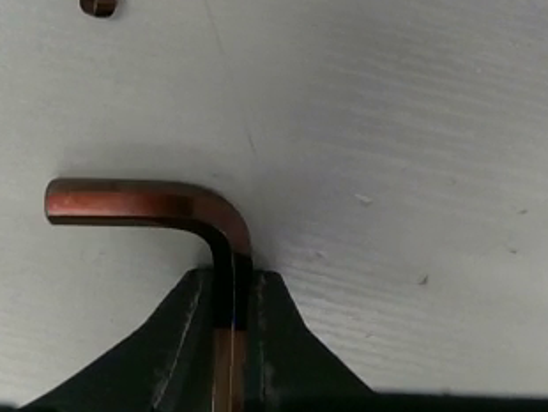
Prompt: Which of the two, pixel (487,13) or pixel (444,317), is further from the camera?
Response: Pixel (444,317)

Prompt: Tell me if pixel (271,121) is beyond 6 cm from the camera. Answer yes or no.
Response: Yes

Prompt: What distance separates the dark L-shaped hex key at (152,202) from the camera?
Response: About 13.3 cm

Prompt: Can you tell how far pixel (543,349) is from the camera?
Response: About 16.4 cm

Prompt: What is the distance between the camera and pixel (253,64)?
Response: About 12.3 cm

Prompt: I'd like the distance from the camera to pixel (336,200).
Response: About 13.9 cm

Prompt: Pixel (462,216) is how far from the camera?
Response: About 14.3 cm

